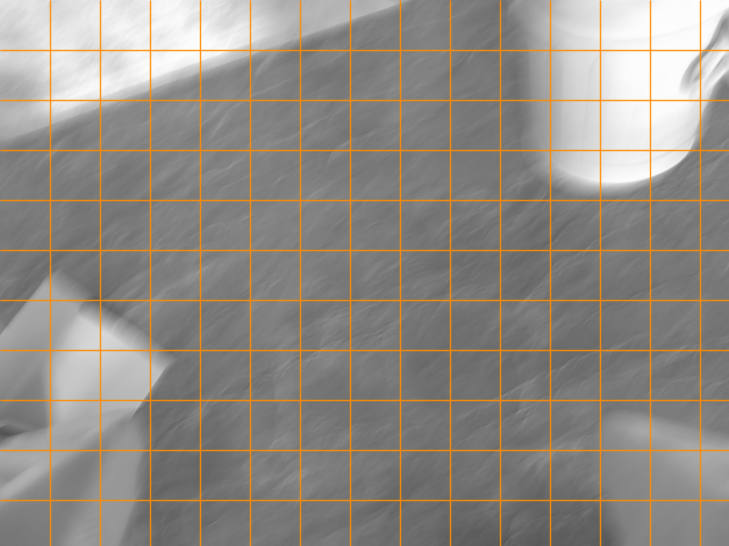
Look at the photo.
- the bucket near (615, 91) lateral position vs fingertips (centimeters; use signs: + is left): -11
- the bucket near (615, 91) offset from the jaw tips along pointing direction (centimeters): 14
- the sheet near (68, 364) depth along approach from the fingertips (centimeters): 20
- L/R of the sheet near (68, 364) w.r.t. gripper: left
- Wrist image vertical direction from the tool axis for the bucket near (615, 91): up
